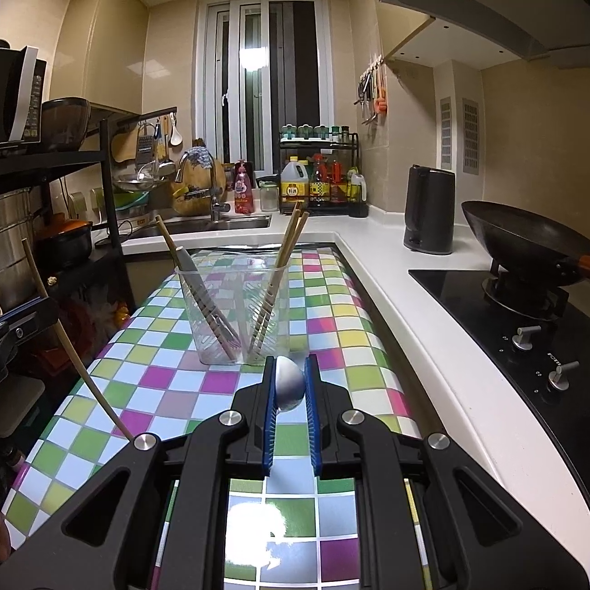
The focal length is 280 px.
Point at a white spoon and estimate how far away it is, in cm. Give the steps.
Pixel: (289, 384)
Opposite edges: (290, 359), (290, 410)
Apparent size = 410 - 359 = 51 px
Actual size: about 2.3 cm
Distance from the camera = focal length * actual size / apparent size = 280 * 2.3 / 51 = 12.6 cm
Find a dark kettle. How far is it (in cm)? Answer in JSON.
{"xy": [429, 209], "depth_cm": 67.1}
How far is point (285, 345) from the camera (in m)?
0.402
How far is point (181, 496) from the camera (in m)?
0.048
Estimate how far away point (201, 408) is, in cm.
33.0
